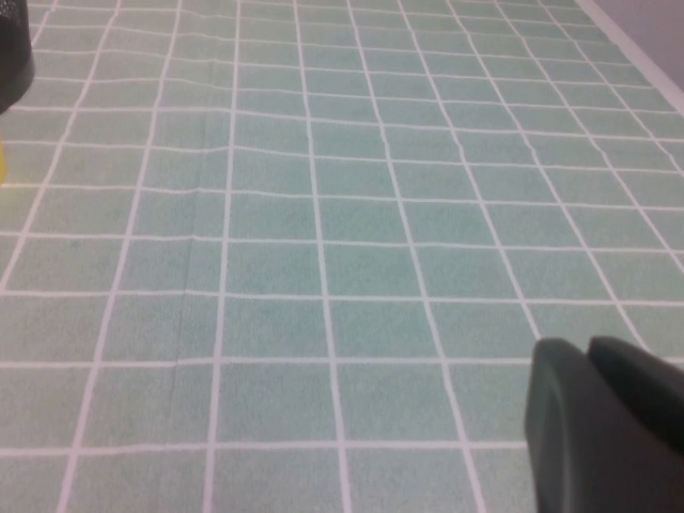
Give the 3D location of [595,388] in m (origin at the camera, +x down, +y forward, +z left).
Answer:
(0.017, 0.095, -0.037)

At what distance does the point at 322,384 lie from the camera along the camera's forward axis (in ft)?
0.920

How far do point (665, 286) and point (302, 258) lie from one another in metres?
0.194

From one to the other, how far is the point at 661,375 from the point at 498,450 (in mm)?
173

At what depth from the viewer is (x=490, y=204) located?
393mm

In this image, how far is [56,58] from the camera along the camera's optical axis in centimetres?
48.4

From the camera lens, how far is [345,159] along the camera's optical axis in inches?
16.41

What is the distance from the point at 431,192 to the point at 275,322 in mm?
145

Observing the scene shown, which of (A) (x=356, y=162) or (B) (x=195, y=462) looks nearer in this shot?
(B) (x=195, y=462)

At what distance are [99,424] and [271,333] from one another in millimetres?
82

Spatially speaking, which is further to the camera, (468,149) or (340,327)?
(468,149)

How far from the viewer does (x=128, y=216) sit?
0.354m

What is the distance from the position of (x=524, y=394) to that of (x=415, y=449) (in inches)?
2.33

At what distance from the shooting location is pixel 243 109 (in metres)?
0.453

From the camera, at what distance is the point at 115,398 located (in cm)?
26.6

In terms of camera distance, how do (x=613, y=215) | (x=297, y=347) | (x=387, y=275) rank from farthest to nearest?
1. (x=613, y=215)
2. (x=387, y=275)
3. (x=297, y=347)

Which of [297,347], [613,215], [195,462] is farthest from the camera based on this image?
[613,215]

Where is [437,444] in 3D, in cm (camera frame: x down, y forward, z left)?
(7.0, 26.3, -3.9)

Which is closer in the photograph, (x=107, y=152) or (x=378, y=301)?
(x=378, y=301)

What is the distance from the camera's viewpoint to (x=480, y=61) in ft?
1.800

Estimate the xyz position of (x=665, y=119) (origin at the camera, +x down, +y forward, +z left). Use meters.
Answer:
(-0.115, 0.497, -0.247)

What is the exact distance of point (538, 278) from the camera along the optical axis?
1.133 ft

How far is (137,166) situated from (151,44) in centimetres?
17.2
